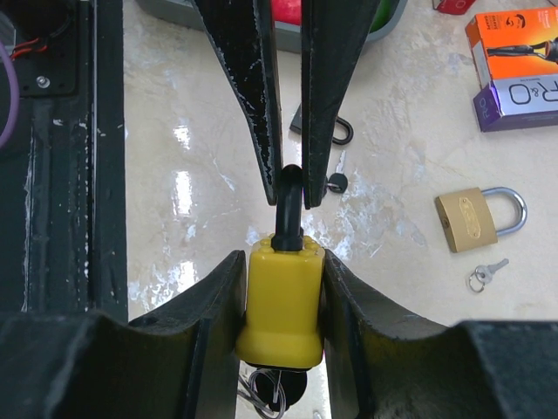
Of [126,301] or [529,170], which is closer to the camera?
[126,301]

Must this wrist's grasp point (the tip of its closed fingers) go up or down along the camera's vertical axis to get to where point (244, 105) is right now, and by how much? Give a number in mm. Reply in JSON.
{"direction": "up", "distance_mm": 48}

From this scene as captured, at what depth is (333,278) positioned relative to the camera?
108 mm

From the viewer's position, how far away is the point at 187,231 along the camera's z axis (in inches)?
15.12

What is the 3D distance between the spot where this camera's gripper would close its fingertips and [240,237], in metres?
0.241

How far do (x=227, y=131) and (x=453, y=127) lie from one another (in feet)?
0.910

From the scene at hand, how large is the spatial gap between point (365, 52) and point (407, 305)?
310 mm

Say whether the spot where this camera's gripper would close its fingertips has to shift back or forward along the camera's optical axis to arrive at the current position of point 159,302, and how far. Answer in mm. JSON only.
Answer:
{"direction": "forward", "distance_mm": 220}

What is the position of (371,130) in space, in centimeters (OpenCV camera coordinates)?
(10.4, -10.2, 41.5)

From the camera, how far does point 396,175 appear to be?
405 millimetres

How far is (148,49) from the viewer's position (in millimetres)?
424

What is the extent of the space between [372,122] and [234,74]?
0.358m

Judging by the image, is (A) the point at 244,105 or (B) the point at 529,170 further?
(B) the point at 529,170

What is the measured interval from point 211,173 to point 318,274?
31.2 centimetres

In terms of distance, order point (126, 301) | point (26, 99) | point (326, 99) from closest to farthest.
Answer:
point (326, 99), point (126, 301), point (26, 99)

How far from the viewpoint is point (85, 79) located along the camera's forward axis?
16.16 inches

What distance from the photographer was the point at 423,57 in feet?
1.432

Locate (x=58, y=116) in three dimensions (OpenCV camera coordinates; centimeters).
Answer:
(-26.7, -11.5, 39.9)

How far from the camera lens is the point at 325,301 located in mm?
126

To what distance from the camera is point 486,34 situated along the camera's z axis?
1.376 feet

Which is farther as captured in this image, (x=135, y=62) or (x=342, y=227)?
(x=135, y=62)

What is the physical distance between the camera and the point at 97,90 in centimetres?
41.4

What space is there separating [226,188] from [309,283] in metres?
0.302

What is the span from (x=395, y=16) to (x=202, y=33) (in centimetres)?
23.3

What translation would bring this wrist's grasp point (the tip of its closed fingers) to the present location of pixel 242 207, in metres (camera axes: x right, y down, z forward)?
(-0.048, -0.026, 0.242)

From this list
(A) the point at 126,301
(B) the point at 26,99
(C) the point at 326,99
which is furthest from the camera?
(B) the point at 26,99

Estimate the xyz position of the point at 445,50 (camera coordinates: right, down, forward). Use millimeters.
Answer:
(207, -213, 440)
